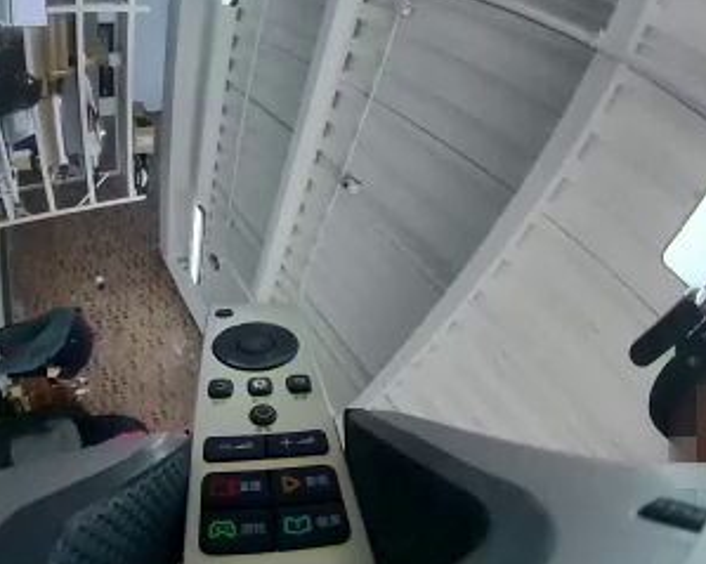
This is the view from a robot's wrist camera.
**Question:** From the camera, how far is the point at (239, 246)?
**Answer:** 3.97 m

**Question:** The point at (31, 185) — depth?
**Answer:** 2.47 m

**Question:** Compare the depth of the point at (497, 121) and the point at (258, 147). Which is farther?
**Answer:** The point at (258, 147)

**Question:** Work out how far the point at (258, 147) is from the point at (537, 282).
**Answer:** 2.60 m

